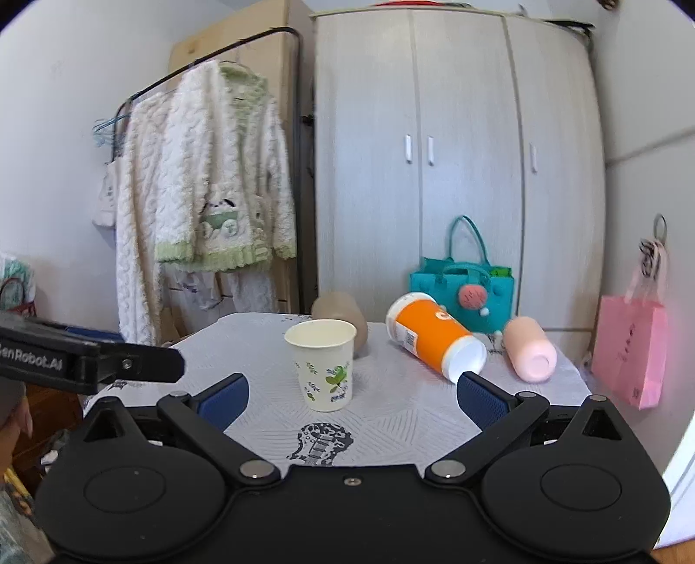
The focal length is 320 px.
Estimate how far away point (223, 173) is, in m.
0.774
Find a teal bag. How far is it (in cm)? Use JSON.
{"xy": [440, 279], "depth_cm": 84.9}
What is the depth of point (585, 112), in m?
0.779
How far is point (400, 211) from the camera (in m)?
1.020
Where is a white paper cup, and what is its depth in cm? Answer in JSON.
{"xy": [331, 375], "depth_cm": 30.1}
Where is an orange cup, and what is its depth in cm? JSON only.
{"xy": [416, 322], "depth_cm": 41.5}
